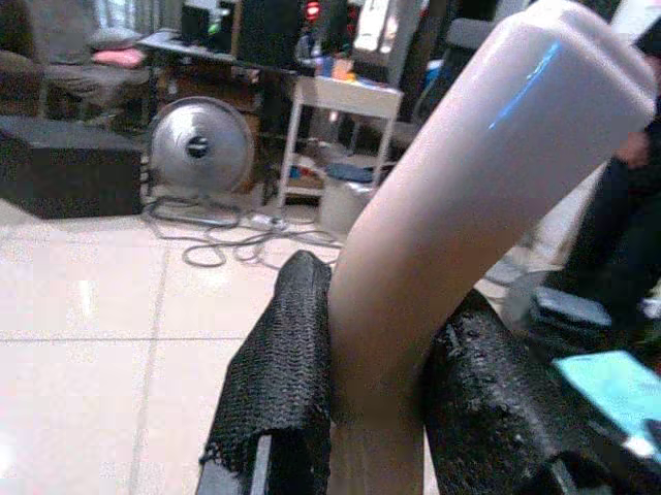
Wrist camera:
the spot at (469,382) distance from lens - 0.059 metres
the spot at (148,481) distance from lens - 0.804 metres
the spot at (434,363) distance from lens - 0.067 metres
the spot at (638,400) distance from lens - 0.748 metres
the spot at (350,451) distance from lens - 0.078 metres
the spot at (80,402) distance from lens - 0.909 metres
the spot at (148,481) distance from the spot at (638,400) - 0.920 metres
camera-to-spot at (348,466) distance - 0.079 metres
